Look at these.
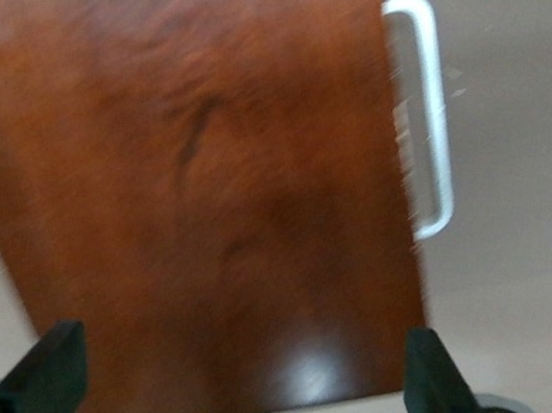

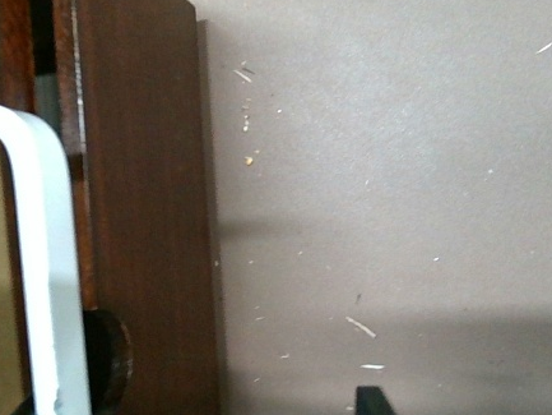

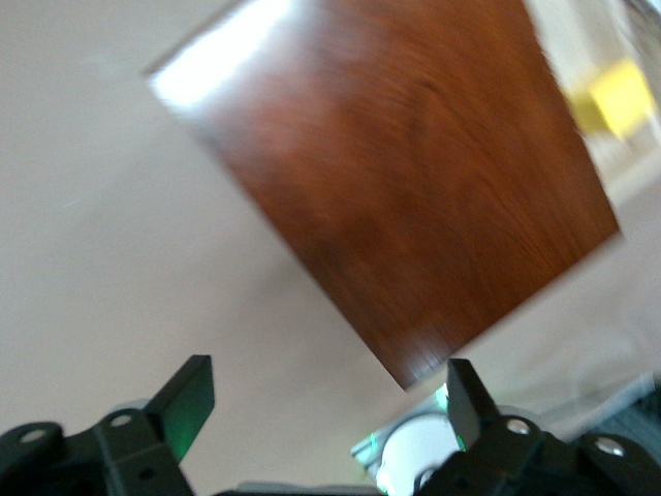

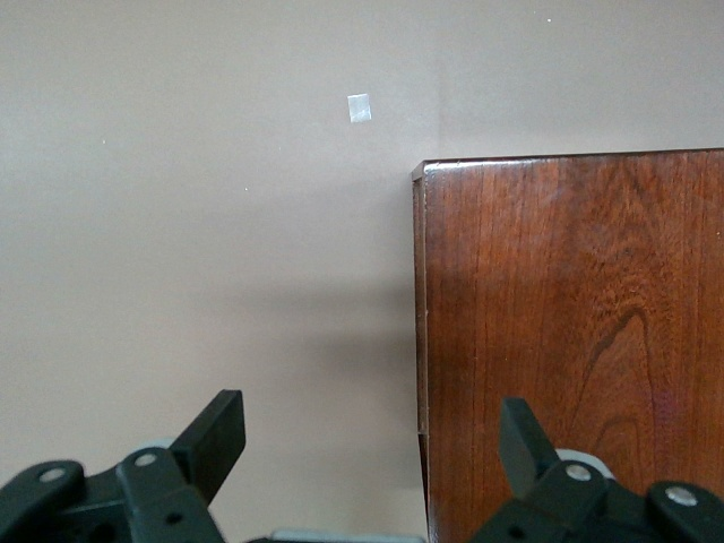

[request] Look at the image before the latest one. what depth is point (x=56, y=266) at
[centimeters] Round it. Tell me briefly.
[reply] Measured from the camera, point (x=56, y=266) is 49 centimetres away.
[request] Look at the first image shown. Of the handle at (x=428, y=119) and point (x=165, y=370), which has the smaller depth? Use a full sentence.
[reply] Of the handle at (x=428, y=119) and point (x=165, y=370), the camera is closer to point (x=165, y=370).
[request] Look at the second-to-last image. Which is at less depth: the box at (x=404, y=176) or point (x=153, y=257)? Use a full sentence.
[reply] From the camera's viewpoint, the closer of the box at (x=404, y=176) and point (x=153, y=257) is the box at (x=404, y=176).
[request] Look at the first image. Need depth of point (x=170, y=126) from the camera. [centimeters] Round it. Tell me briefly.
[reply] Point (x=170, y=126) has a depth from the camera of 30 centimetres.
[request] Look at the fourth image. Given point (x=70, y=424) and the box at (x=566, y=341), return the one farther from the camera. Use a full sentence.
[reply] Measured from the camera, the farther of point (x=70, y=424) and the box at (x=566, y=341) is point (x=70, y=424).
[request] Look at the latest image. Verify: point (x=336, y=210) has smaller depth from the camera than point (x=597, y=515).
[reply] nope
